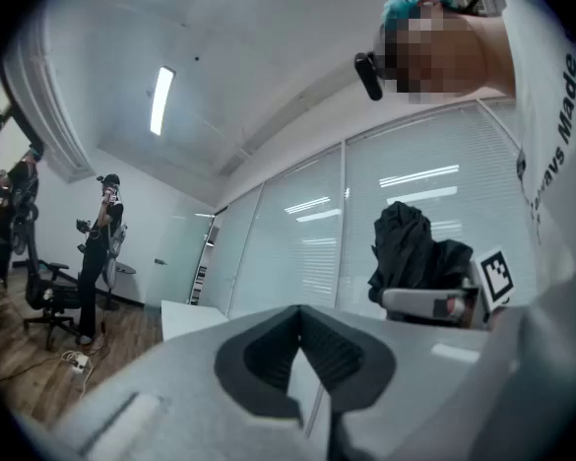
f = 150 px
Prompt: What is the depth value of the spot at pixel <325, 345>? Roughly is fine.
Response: 0.07 meters

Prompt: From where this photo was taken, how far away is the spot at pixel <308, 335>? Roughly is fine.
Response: 0.09 meters

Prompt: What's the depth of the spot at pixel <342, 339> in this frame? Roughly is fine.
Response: 0.06 meters

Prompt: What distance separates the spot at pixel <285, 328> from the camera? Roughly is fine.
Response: 0.08 meters

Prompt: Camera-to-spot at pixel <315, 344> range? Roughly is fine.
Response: 0.08 meters

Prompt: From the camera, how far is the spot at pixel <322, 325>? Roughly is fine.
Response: 0.08 meters

